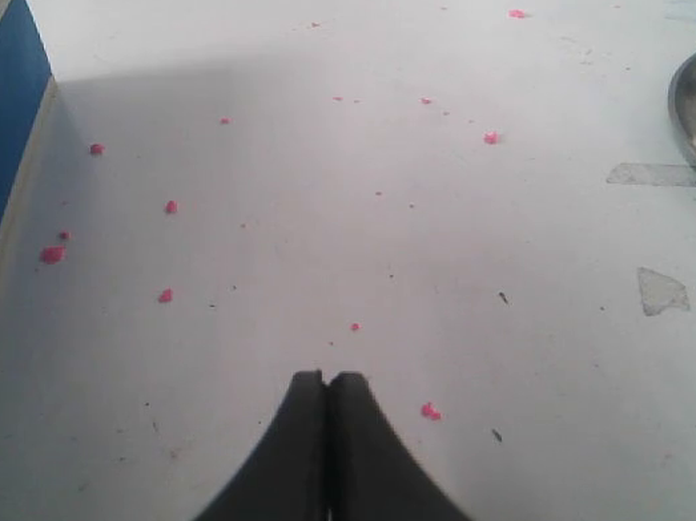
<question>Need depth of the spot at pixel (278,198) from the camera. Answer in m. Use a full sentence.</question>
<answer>The photo places the spot at pixel (278,198) at a depth of 0.376m.</answer>
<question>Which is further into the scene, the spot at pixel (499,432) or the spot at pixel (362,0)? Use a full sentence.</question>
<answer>Measured from the camera, the farther of the spot at pixel (499,432) and the spot at pixel (362,0) is the spot at pixel (362,0).</answer>
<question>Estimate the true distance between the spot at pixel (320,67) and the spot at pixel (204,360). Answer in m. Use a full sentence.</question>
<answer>Going straight from the spot at pixel (320,67) to the spot at pixel (204,360) covers 0.284m.</answer>
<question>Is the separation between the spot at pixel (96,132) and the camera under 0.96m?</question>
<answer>Yes</answer>
